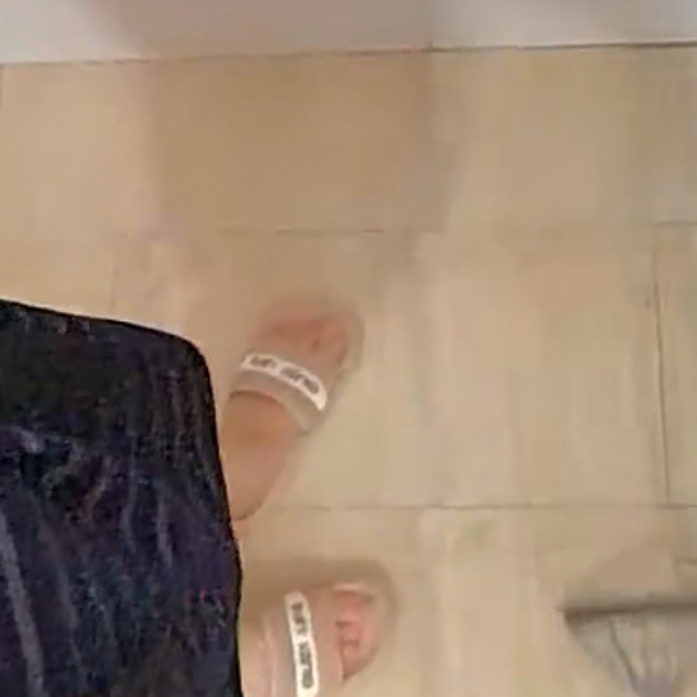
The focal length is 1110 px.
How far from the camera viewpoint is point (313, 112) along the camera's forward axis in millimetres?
1265

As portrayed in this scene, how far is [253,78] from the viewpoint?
50.12 inches

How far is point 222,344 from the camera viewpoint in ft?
4.012

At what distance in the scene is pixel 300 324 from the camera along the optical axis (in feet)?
3.948

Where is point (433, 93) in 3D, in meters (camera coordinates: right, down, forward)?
(0.097, -0.289, 1.242)

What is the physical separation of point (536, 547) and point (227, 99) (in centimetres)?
60.7

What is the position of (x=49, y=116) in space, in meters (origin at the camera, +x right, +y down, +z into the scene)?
(-0.351, -0.273, 1.306)

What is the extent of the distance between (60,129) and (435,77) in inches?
17.42

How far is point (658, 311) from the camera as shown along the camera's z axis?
3.948ft

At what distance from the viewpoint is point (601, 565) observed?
43.93 inches

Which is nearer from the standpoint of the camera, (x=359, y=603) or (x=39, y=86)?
(x=359, y=603)

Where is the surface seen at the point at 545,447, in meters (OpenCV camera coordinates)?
(0.211, 0.105, 1.199)

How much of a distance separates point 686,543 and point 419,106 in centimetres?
55.4

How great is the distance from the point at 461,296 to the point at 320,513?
0.279m

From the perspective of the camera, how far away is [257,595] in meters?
1.198

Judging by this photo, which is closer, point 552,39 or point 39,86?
point 552,39

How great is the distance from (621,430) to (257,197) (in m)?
0.479

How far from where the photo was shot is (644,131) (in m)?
1.204

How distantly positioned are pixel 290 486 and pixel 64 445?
0.792 metres

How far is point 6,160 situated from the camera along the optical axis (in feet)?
4.252
